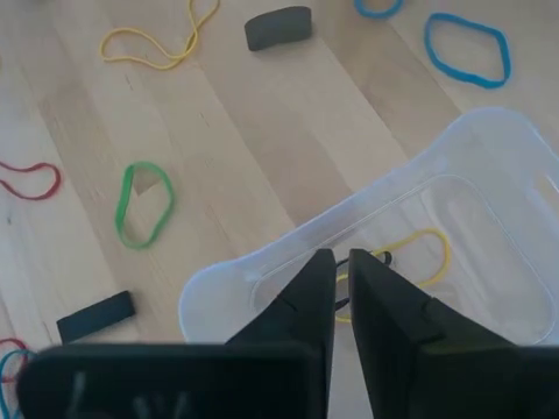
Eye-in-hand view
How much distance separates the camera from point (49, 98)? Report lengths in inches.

The camera is 13.4 inches from point (49, 98).

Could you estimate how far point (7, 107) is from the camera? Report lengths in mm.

It's about 349 millimeters away.

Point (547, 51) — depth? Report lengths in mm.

Roughly 251 millimeters from the viewpoint.

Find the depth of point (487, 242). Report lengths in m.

Its depth is about 0.240 meters.

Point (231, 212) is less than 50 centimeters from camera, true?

Yes

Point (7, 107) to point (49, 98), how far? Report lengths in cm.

Roughly 4.3 centimeters in a straight line.

